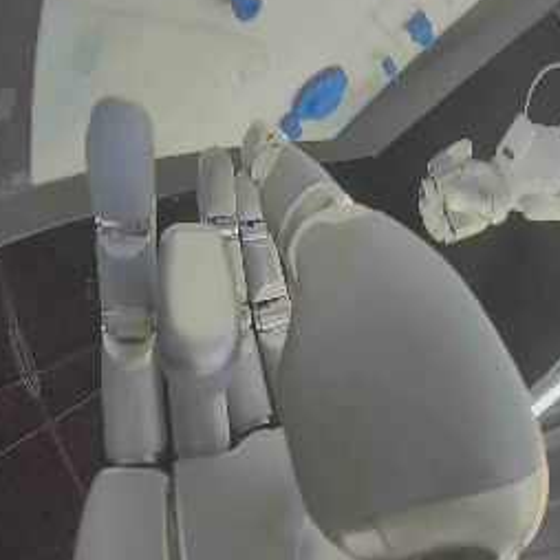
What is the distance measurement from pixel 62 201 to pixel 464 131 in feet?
2.762

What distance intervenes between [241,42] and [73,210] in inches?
7.12

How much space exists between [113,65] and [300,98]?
0.586 feet

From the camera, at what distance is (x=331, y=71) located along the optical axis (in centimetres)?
24.9

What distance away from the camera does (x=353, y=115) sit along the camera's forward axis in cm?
41.0

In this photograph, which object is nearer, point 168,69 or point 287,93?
point 168,69

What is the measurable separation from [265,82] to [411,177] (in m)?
0.691

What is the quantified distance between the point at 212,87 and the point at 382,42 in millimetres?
185

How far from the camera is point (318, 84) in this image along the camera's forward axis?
25.1 centimetres

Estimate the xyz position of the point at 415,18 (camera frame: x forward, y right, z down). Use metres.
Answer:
(0.216, 0.122, -0.198)

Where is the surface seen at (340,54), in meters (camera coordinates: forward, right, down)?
(0.237, 0.052, -0.166)

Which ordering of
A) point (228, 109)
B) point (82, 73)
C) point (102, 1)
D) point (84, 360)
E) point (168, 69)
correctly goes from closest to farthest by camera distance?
point (102, 1) → point (82, 73) → point (168, 69) → point (228, 109) → point (84, 360)

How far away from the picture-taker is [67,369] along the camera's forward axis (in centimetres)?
62.8

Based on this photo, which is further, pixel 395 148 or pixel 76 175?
pixel 395 148

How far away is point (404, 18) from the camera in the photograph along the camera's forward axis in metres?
0.221

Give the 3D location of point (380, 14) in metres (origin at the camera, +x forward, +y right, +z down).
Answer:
(0.204, 0.081, -0.183)

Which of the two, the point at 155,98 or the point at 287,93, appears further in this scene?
the point at 287,93

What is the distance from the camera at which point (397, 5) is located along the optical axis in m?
0.200

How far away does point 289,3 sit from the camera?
0.506 feet

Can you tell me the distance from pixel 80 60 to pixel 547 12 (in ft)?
2.853

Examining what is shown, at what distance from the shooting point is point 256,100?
0.239 meters

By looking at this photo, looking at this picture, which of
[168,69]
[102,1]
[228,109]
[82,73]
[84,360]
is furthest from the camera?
[84,360]

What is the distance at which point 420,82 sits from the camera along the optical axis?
0.441m
